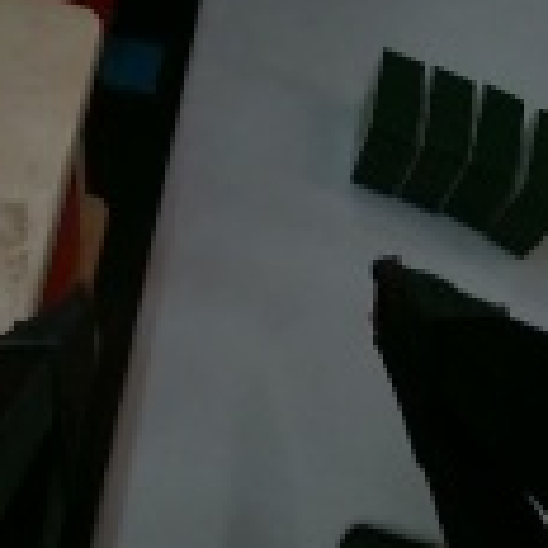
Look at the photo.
distance from camera to the white board at (299, 389) (cm):
31
camera range to the sushi roll at (470, 134) (cm):
32
distance from camera to the spot at pixel (233, 196) (cm):
33
distance camera to the spot at pixel (342, 418) (cm):
31
the spot at pixel (200, 399) depth (cm):
30
